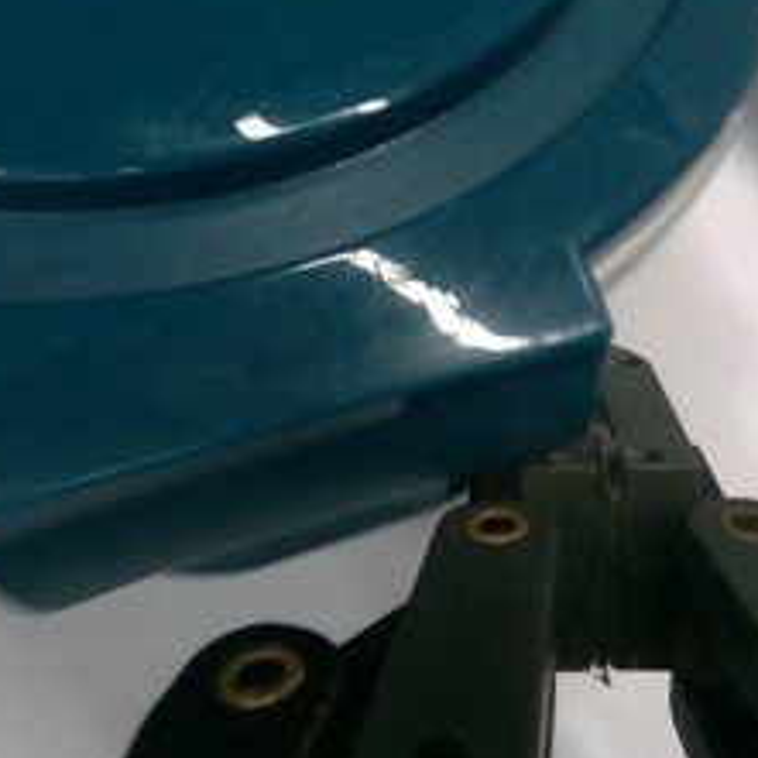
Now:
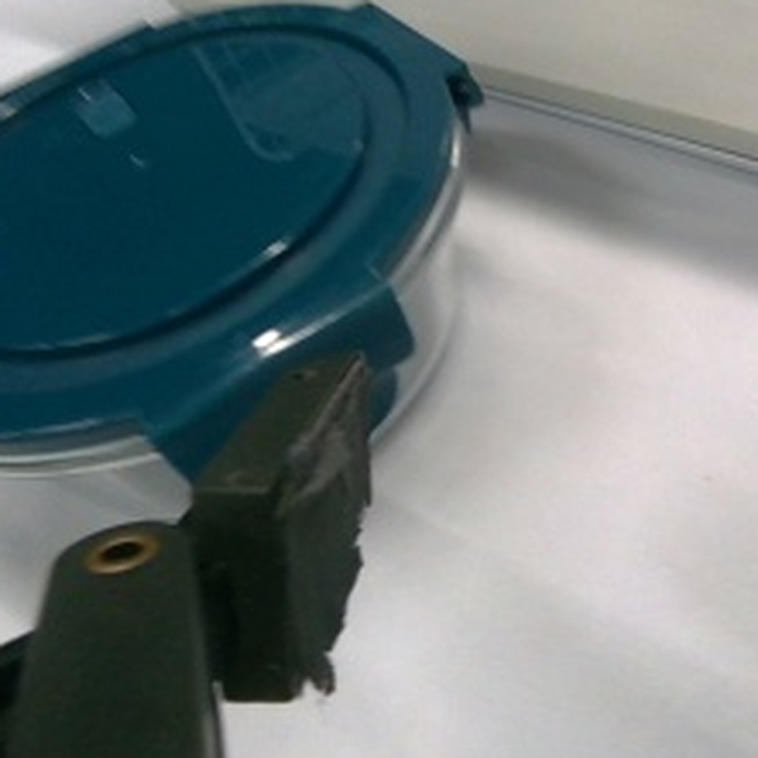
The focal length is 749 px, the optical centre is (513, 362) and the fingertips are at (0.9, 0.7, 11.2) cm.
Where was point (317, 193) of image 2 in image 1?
[479, 20]
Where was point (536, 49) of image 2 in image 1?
out of view
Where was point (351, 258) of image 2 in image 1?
[533, 211]
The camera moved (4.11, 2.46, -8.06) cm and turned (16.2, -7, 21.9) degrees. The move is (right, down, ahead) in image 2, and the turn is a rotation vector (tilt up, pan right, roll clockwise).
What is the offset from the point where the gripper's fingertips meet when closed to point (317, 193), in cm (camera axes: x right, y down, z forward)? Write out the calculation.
Match in image 1: (479, 20)
Lens distortion: small
Without the rotation = (479, 20) rotated by (-16.2, 7, -21.9) degrees = (491, 266)
Disparity in x = 491 - 317 = 174 px
Pixels from centre = 491 - 513 = -22 px
Depth = (focal length * move right - pixels from centre * move ahead) / disparity = (749 * 4.11 - (-22) * (-8.06)) / 174 = (3078.39 - 177.32) / 174 = 2901.07 / 174 = 16.7 cm
Right of the camera = (x - centre x) * depth / focal length = (317 - 513) * 16.7 / 749 = -4.4 cm
Down from the camera = (y - centre y) * depth / focal length = (193 - 362) * 16.7 / 749 = -3.8 cm
From the fingertips = (right, down, depth) - fingertips = (-4.4, -3.8, 16.7) - (0.9, 0.7, 11.2) = (-5.3, -4.5, 5.5) cm
Between the fingers? no
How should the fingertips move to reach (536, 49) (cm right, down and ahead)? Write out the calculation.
Match in image 1: out of view, so can't triangulate
Depth by eye ≈ 28.0 cm
Right of the camera = (x - centre x) * depth / focal length = (536 - 513) * 28.0 / 749 = 0.9 cm
Down from the camera = (y - centre y) * depth / focal length = (49 - 362) * 28.0 / 749 = -11.7 cm
From the fingertips = (right, down, depth) - fingertips = (0.9, -11.7, 28.0) - (0.9, 0.7, 11.2) = (0.0, -12.4, 16.8) cm
Between the fingers? no
